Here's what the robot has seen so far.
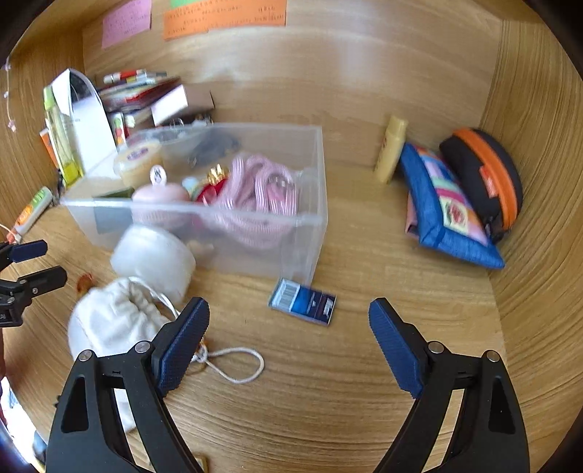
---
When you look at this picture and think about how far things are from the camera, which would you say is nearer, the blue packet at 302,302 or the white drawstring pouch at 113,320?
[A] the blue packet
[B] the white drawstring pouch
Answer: [B]
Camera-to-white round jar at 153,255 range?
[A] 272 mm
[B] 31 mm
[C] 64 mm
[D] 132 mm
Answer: [D]
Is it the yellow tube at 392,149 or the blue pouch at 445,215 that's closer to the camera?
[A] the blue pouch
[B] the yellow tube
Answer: [A]
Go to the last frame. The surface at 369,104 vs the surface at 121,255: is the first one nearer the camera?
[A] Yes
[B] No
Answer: [B]
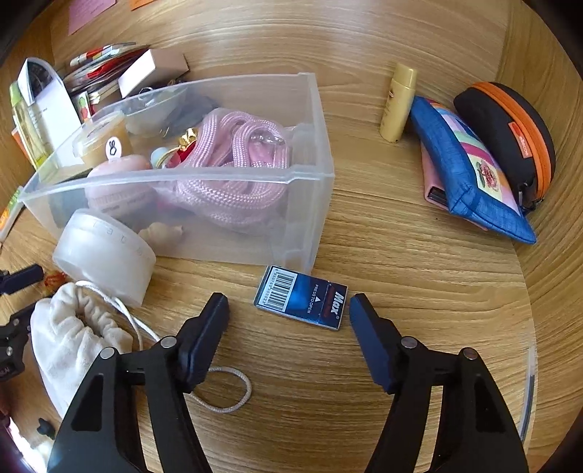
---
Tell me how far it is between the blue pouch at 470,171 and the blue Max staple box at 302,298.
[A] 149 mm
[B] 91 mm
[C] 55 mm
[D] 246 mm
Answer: [A]
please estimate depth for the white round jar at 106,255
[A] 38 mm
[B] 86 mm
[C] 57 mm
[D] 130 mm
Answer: [B]
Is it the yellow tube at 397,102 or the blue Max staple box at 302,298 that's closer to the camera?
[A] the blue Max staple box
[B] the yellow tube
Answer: [A]
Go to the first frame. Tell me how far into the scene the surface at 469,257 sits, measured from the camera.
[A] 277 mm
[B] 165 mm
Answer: [B]
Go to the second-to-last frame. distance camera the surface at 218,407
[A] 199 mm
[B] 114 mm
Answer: [B]
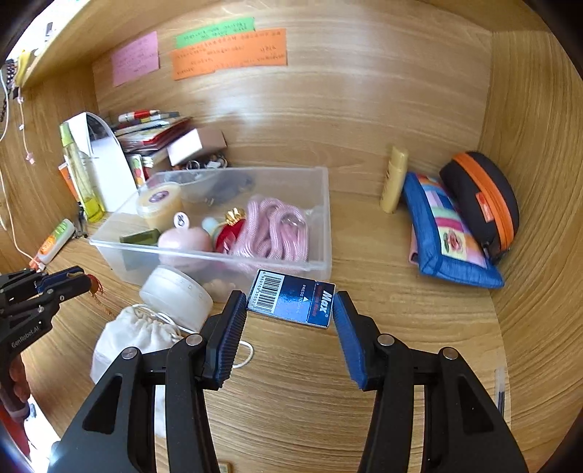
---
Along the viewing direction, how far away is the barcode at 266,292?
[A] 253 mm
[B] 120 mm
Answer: [B]
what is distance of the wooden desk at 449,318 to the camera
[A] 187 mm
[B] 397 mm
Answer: [A]
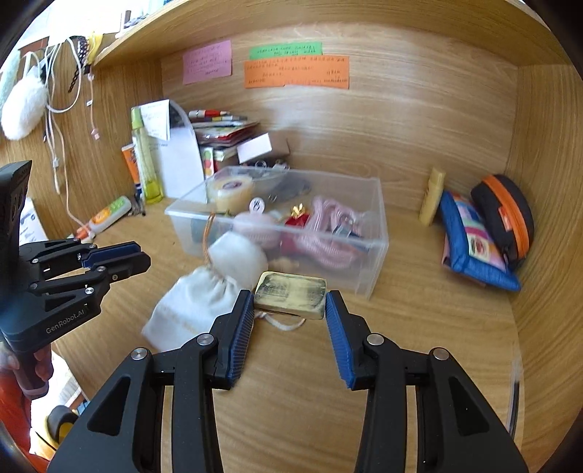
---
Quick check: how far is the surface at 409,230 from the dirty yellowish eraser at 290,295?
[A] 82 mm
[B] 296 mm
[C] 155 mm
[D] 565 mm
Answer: [B]
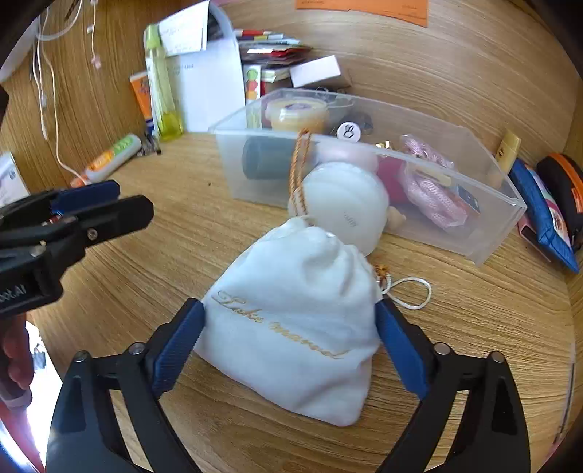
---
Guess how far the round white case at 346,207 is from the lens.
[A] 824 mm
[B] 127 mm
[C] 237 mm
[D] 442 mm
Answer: [B]
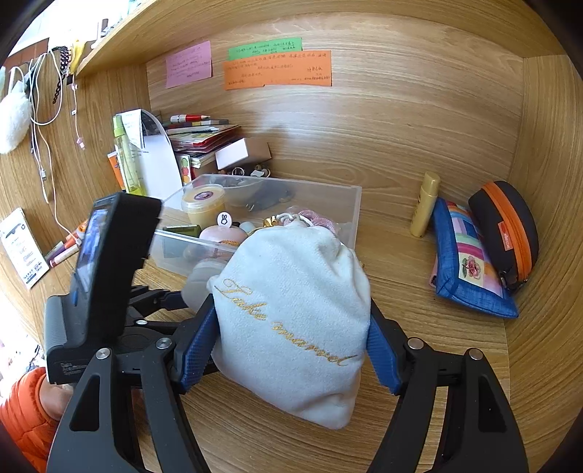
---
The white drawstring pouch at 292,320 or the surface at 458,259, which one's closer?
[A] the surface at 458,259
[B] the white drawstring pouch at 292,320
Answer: [B]
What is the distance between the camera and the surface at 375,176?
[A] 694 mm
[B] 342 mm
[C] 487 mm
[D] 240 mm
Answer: [B]
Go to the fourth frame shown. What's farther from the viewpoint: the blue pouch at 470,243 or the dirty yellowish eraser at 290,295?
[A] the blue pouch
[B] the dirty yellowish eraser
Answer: [A]
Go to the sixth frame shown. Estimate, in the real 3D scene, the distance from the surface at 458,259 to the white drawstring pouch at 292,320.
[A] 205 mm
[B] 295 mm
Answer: [A]
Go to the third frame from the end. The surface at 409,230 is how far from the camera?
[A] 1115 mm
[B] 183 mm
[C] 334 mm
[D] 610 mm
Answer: [C]
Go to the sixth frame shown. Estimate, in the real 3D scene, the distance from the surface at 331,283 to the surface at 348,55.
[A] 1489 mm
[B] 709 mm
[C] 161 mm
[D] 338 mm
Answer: [D]
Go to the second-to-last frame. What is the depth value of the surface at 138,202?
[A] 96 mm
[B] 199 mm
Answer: [A]
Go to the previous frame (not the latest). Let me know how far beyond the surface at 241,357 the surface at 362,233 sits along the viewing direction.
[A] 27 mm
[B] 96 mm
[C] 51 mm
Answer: [A]
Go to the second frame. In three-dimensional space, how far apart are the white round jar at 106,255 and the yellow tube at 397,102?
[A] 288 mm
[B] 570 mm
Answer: [A]
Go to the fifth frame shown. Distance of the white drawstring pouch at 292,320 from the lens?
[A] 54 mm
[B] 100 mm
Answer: [B]
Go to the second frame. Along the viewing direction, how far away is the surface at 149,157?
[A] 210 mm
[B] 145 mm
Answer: [A]
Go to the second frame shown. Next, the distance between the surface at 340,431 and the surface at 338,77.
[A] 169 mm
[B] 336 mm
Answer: [B]
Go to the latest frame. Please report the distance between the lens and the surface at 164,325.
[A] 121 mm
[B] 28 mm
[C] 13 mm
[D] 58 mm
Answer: [A]
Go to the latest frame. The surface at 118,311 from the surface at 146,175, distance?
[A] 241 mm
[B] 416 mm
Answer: [B]
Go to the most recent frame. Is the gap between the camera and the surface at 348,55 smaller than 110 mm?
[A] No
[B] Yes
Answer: [A]
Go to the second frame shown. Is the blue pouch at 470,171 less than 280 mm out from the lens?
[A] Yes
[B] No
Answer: [A]
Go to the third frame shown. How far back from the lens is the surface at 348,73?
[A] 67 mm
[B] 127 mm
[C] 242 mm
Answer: [C]
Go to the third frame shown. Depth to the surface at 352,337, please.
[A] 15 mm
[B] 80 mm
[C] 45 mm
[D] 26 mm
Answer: [B]
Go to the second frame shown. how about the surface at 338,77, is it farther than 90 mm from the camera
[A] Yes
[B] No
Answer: [A]
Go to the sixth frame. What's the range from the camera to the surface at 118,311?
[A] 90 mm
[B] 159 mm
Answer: [A]
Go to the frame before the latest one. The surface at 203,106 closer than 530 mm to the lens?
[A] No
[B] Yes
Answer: [B]
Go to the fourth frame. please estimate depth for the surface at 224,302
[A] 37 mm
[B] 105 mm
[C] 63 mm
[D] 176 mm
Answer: [D]
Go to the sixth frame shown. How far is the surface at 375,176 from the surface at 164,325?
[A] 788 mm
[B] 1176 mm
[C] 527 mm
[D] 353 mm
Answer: [D]
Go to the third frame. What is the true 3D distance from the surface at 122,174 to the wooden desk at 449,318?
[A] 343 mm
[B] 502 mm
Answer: [B]
